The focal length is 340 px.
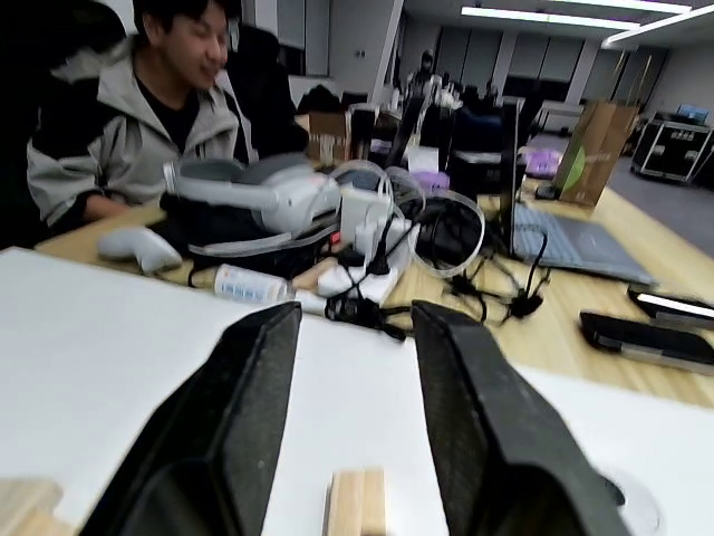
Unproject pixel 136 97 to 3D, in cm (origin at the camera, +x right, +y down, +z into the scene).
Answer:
(-49.1, -42.5, 75.8)

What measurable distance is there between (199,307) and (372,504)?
0.293 m

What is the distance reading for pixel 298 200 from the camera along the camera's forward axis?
1.614 ft

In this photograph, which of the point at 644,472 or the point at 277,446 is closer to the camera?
the point at 277,446

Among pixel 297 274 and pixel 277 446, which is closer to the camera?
pixel 277 446

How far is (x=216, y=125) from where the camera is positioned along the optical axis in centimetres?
87.7

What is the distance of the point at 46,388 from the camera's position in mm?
285

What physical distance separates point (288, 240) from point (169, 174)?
24.5 centimetres

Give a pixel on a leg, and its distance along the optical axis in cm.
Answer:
(357, 503), 22.1 cm

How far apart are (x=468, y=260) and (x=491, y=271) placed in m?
0.044

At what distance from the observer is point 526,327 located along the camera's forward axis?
1.461ft

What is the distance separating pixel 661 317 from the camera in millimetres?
486

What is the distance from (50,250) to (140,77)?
20.57 inches

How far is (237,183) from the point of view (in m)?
0.506

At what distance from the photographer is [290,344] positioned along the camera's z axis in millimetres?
90

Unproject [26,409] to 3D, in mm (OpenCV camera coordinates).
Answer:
(-262, 96, 266)

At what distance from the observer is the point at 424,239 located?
604 mm

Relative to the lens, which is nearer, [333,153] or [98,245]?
[98,245]
